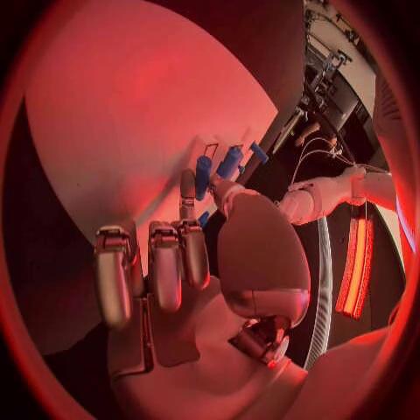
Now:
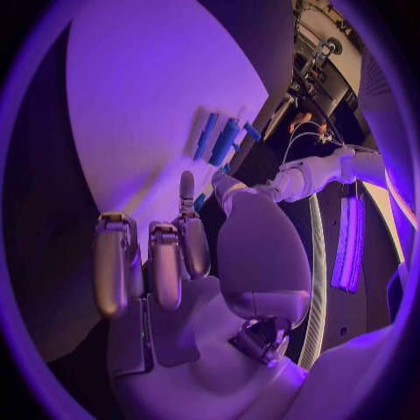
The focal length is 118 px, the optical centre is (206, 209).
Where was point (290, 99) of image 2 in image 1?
[300, 112]
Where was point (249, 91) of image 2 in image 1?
[256, 111]
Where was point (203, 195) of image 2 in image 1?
[206, 213]
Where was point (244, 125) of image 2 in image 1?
[250, 146]
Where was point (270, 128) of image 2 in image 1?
[280, 140]
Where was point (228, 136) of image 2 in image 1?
[229, 165]
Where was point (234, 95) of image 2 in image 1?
[237, 117]
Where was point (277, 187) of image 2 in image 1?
[285, 210]
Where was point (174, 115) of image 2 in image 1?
[165, 149]
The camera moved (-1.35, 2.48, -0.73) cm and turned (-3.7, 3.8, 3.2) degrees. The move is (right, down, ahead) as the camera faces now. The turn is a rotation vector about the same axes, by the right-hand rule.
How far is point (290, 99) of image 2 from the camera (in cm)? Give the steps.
Match in image 1: (300, 112)
Lens distortion: too large to triangulate
Depth: about 92.3 cm
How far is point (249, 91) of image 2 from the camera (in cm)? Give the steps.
Match in image 1: (256, 111)
Lens distortion: too large to triangulate
Depth: about 16.2 cm
